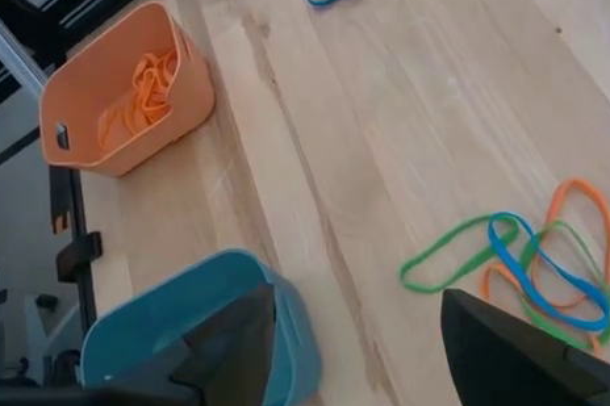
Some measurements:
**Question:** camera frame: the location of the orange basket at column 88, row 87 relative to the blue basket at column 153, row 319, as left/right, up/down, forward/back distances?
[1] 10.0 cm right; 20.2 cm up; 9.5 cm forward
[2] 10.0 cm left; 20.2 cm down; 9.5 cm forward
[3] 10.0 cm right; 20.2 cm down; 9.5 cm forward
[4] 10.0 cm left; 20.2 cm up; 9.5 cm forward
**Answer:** 4

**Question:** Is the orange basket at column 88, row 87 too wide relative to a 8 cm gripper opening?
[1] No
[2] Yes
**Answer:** 2

